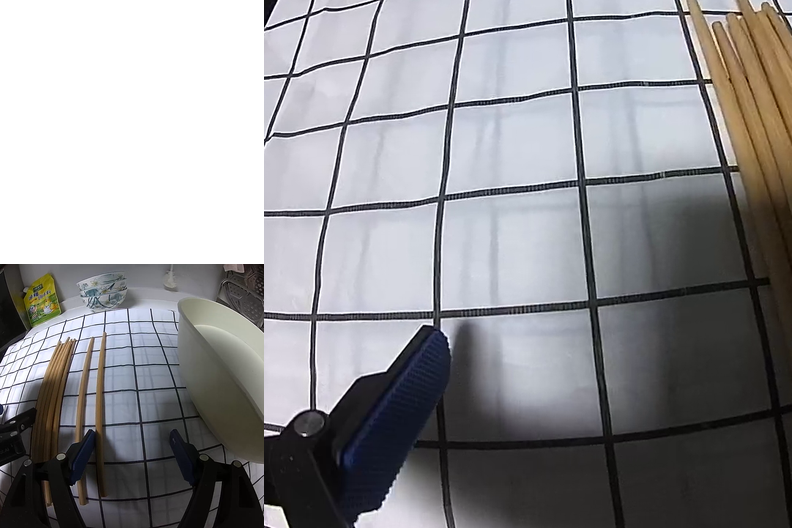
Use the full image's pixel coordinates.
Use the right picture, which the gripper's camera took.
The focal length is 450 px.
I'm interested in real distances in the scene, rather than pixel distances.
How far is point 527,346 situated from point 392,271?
5.1 centimetres

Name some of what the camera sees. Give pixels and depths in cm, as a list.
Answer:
- checked cloth [484,153]: 15.0 cm

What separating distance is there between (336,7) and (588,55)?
143mm

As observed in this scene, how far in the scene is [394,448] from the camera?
8.6 cm

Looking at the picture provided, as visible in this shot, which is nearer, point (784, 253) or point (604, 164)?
point (784, 253)

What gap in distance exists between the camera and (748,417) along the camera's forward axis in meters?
0.11

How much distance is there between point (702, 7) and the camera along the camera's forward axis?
0.15 metres

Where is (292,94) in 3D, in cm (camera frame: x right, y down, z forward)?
(-11.5, -7.3, 18.1)

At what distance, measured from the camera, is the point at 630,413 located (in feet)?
0.38

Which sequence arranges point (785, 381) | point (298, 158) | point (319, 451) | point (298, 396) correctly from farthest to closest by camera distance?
point (298, 158) → point (298, 396) → point (785, 381) → point (319, 451)

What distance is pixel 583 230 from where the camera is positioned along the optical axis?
0.13 m

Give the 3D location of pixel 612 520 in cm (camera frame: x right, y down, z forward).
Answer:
(1.8, 6.9, 10.5)

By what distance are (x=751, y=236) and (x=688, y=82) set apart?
2.48 inches

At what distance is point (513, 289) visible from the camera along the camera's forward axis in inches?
5.21

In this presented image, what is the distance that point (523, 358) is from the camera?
0.410 ft

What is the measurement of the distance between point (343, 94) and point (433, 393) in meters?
0.13

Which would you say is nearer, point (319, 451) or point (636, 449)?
point (319, 451)

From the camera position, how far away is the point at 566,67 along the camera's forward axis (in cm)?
15.6
